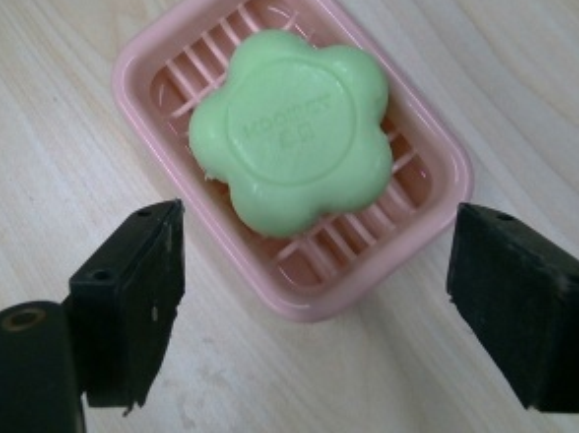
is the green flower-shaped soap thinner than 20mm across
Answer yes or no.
No
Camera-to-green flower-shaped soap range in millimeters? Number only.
125
